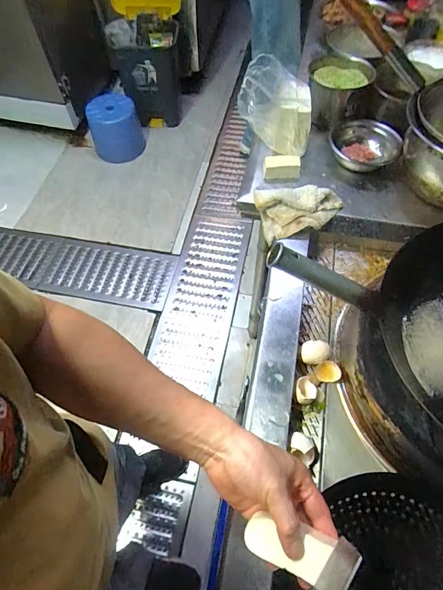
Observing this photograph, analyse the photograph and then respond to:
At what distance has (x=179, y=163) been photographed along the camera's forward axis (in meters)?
2.049

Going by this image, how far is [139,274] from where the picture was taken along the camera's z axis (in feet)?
5.319

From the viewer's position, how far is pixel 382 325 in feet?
1.963

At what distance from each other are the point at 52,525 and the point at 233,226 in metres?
1.564

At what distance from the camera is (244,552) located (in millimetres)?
474

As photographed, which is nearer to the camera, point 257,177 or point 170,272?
point 257,177

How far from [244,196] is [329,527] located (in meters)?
0.632

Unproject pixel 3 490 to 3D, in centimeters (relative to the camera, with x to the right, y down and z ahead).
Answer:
(-14.1, 12.6, 23.8)

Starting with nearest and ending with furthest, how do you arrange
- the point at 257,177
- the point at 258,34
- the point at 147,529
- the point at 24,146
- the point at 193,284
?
the point at 257,177 → the point at 147,529 → the point at 193,284 → the point at 24,146 → the point at 258,34

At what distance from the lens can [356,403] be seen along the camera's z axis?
0.605m

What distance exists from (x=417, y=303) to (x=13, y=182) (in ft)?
6.065

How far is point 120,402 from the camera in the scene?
1.155 ft

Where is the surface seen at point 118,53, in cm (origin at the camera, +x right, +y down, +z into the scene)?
(-52.0, -122.1, 186.0)

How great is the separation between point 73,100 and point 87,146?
0.932 ft

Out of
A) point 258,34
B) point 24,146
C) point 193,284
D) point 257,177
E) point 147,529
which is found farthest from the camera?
point 258,34

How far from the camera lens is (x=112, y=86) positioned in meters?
2.102

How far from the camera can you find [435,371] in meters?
0.548

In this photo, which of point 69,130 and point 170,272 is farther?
point 69,130

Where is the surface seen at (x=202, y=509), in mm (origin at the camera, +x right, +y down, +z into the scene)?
(-62, 689, 1181)

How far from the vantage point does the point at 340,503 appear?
1.628 ft

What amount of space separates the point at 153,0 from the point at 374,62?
1655 millimetres

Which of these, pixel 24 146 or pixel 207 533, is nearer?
pixel 207 533

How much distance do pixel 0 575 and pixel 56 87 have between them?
6.388 feet
